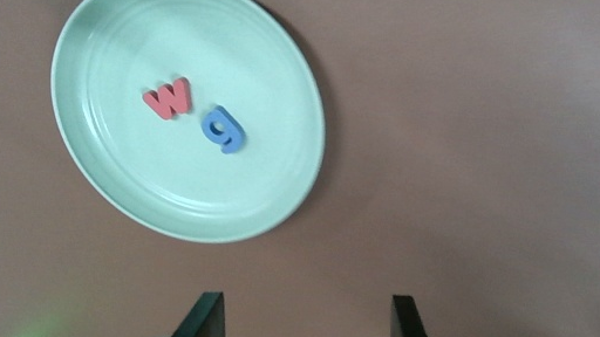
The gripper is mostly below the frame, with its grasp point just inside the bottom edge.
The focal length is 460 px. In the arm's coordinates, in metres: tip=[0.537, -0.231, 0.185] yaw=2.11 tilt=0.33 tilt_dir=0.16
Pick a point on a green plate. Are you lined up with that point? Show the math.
Green plate: pixel (274, 70)
Spot straight below the gripper: (352, 144)
Offset right in the image ≈ -0.053 m
Offset up in the image ≈ 0.056 m
Image right, in the arm's axes = (cos(yaw), sin(yaw)) = (cos(2.11), sin(2.11)) = (-0.513, 0.858)
Image up, in the arm's axes = (-sin(yaw), cos(yaw)) = (-0.858, -0.513)
Move = offset right * image right + offset up * image up = -0.053 * (-0.513, 0.858) + 0.056 * (-0.858, -0.513) = (-0.021, -0.074) m
Goal = tip + move = (0.537, -0.231) + (-0.021, -0.074) = (0.516, -0.305) m
Distance to move = sqrt((-0.021)^2 + (-0.074)^2) = 0.077 m
Lined up (within 0.02 m)? 0.077 >= 0.02, so no
